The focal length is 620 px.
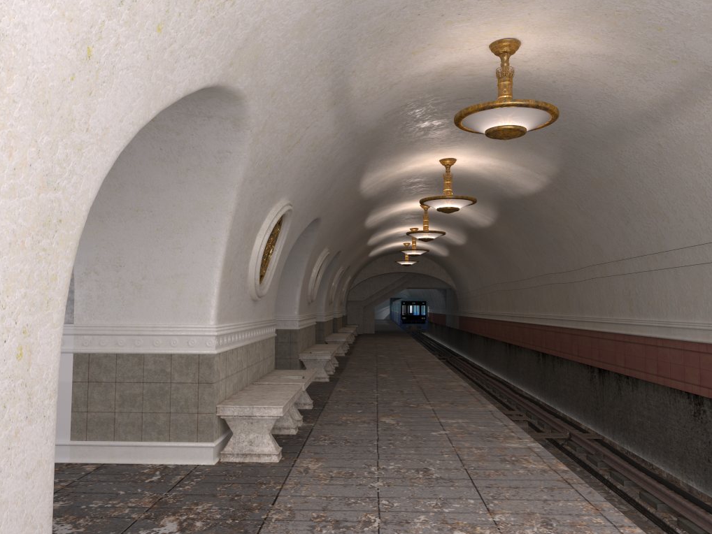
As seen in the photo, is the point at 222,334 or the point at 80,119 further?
the point at 222,334

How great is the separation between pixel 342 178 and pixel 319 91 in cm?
375

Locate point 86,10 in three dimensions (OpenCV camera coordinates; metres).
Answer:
(-1.03, -0.98, 2.38)

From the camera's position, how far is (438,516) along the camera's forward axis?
13.7ft

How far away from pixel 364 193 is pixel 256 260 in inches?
207

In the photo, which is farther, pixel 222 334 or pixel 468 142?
pixel 468 142

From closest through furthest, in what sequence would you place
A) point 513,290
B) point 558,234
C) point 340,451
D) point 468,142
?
point 340,451 < point 468,142 < point 558,234 < point 513,290

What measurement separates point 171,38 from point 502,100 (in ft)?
11.3

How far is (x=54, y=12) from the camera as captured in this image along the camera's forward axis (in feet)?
7.29

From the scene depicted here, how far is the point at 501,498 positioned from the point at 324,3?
372 cm

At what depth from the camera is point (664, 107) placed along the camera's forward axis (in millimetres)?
6424

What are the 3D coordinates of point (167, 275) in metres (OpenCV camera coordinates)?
(-1.70, 0.07, 5.60)

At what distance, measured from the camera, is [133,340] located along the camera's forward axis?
5.59m

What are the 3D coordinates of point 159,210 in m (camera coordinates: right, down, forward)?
(-1.72, -0.50, 5.43)

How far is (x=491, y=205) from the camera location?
555 inches

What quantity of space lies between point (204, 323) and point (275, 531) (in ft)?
7.33

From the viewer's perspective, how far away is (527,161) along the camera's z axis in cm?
1011

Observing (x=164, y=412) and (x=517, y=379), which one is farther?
(x=517, y=379)

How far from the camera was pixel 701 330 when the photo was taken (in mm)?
7867

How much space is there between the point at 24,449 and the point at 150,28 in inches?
75.5

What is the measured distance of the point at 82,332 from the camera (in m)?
5.59

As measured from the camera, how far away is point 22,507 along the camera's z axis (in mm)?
2555

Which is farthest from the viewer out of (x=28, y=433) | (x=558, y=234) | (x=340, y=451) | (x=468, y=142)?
(x=558, y=234)
